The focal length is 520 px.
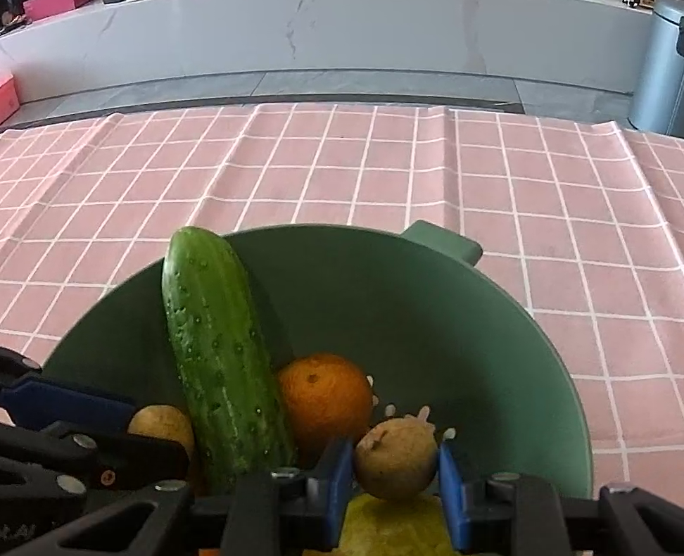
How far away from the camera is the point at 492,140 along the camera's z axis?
43.3cm

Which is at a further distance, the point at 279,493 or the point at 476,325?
the point at 476,325

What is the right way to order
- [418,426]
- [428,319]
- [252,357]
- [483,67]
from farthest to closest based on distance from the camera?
[483,67] > [428,319] > [252,357] > [418,426]

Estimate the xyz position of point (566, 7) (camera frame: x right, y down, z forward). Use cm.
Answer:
(64.5, -83.5, 133.7)

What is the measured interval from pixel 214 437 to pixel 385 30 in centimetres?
155.8

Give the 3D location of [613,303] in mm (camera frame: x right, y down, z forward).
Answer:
(164, 13, 290)

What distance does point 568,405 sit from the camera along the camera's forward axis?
0.154 metres

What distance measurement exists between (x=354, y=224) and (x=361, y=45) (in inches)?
54.01

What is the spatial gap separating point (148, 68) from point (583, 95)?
4.734ft

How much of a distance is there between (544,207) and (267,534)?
1.115ft

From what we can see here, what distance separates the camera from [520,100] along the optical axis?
4.652 ft

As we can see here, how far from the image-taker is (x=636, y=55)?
137.6 cm

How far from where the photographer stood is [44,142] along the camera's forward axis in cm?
51.0

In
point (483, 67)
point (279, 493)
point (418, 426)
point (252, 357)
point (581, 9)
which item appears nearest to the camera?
point (279, 493)

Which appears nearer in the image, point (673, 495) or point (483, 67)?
point (673, 495)

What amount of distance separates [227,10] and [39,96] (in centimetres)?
87.0

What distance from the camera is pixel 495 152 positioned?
0.418 meters

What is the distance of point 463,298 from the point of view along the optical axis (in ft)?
0.666

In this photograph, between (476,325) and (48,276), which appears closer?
(476,325)

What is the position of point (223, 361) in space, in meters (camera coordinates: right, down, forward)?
(-0.043, 0.029, 0.184)

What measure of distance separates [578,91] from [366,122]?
4.335ft

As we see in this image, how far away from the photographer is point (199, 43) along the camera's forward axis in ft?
5.198

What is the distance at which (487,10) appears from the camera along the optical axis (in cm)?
140.0
